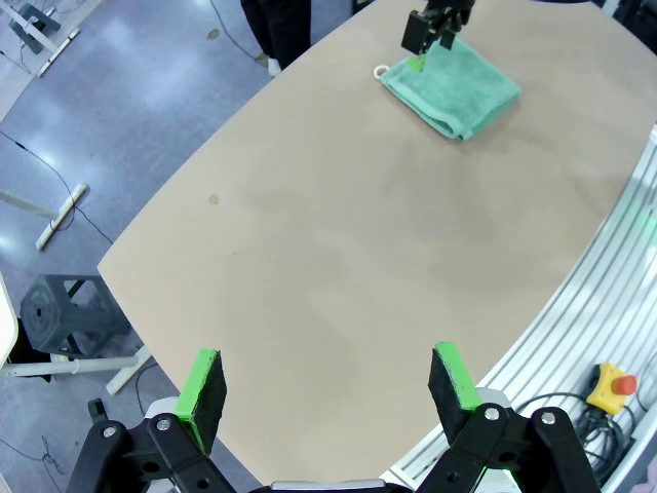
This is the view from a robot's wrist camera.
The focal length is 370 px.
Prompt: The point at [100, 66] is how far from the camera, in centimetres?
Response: Roughly 196.2 centimetres from the viewpoint.

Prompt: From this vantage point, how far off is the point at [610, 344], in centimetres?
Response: 57.0 centimetres, roughly.

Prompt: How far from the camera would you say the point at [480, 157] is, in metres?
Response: Close to 0.544 metres.

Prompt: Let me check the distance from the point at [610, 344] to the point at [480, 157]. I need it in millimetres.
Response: Best guess: 457 millimetres.

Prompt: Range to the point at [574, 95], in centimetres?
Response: It's 53.9 centimetres away.

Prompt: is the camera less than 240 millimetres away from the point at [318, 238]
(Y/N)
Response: N

